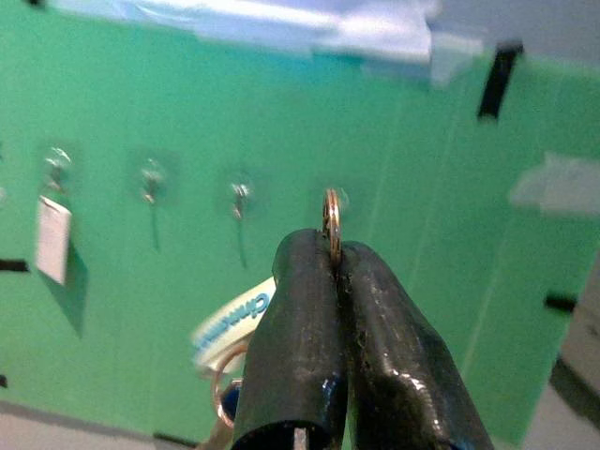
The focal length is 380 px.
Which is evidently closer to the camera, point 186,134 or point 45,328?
point 186,134

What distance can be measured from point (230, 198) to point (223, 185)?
13 millimetres

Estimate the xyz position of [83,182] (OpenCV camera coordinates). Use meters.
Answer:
(-0.207, -0.036, 0.359)

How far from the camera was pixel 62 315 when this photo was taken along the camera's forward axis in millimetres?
398

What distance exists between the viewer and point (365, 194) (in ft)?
1.10

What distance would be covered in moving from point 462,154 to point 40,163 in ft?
1.27

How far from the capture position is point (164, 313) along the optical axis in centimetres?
38.4

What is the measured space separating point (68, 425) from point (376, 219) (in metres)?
0.42

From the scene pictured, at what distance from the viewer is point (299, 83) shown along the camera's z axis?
0.32m

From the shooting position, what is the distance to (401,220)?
0.34m

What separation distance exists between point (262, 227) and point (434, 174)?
160 millimetres

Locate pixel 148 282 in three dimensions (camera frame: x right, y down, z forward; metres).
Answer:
(-0.152, 0.063, 0.377)

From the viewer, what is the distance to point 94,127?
346 mm

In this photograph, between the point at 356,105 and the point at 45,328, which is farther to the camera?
the point at 45,328

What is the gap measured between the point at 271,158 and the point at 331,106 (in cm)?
6.9

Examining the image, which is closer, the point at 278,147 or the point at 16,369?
the point at 278,147

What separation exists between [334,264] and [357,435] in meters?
0.03

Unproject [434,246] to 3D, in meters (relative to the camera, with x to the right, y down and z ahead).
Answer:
(0.122, 0.024, 0.340)

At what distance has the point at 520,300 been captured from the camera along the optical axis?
0.34m

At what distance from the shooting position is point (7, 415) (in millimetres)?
444

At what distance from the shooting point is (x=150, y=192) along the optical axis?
0.35 meters
